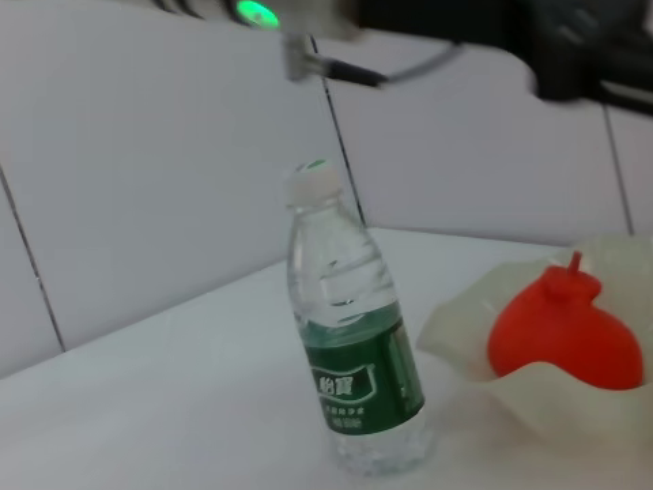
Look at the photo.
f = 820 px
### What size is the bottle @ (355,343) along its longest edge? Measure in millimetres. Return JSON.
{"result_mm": 179}

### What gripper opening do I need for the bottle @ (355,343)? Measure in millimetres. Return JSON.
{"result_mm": 58}

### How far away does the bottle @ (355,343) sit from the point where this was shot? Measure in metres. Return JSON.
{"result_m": 0.449}

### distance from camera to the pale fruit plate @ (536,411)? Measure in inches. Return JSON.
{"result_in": 16.9}

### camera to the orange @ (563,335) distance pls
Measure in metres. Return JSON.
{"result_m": 0.469}

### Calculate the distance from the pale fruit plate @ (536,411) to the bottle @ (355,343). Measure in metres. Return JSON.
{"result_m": 0.098}

